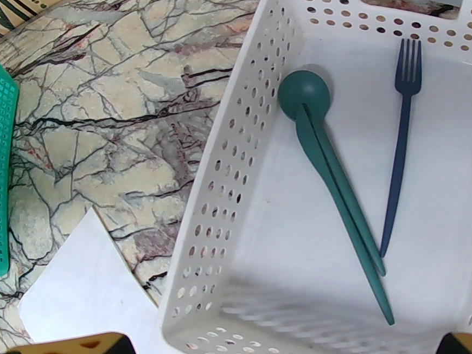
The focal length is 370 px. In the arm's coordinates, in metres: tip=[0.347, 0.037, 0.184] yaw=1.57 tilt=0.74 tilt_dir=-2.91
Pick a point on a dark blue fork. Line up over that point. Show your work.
Dark blue fork: at (402, 133)
Spot straight below the gripper: (344, 274)
Offset right in the image ≈ 0.049 m
Offset up in the image ≈ 0.108 m
Image right, in the arm's axes = (cos(yaw), sin(yaw)) = (cos(1.57), sin(1.57)) = (0.001, 1.000)
Image up, in the arm's axes = (-sin(yaw), cos(yaw)) = (-1.000, 0.001)
Move = offset right × image right + offset up × image up = 0.049 × (0.001, 1.000) + 0.108 × (-1.000, 0.001) = (-0.108, 0.049) m
New position = tip + move = (0.347, 0.037) + (-0.108, 0.049) = (0.239, 0.086) m
Length of the move = √((-0.108)² + 0.049²) = 0.119 m
Already lined up (within 0.02 m)? 0.119 ≥ 0.02, so no
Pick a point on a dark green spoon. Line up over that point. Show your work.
Dark green spoon: at (323, 160)
Spot straight below the gripper: (344, 274)
Offset right in the image ≈ -0.015 m
Offset up in the image ≈ 0.090 m
Image right, in the arm's axes = (cos(yaw), sin(yaw)) = (cos(1.57), sin(1.57)) = (0.001, 1.000)
Image up, in the arm's axes = (-sin(yaw), cos(yaw)) = (-1.000, 0.001)
Move = offset right × image right + offset up × image up = -0.015 × (0.001, 1.000) + 0.090 × (-1.000, 0.001) = (-0.090, -0.015) m
New position = tip + move = (0.347, 0.037) + (-0.090, -0.015) = (0.257, 0.022) m
Length of the move = √((-0.090)² + (-0.015)²) = 0.091 m
Already lined up (within 0.02 m)? 0.091 ≥ 0.02, so no
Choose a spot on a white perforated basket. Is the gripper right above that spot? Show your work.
White perforated basket: at (236, 176)
Spot straight below the gripper: (344, 274)
Offset right in the image ≈ -0.076 m
Offset up in the image ≈ 0.075 m
Image right, in the arm's axes = (cos(yaw), sin(yaw)) = (cos(1.57), sin(1.57)) = (0.001, 1.000)
Image up, in the arm's axes = (-sin(yaw), cos(yaw)) = (-1.000, 0.001)
Move = offset right × image right + offset up × image up = -0.076 × (0.001, 1.000) + 0.075 × (-1.000, 0.001) = (-0.075, -0.076) m
New position = tip + move = (0.347, 0.037) + (-0.075, -0.076) = (0.272, -0.039) m
Length of the move = √((-0.075)² + (-0.076)²) = 0.107 m
Lined up (within 0.02 m)? 0.107 ≥ 0.02, so no
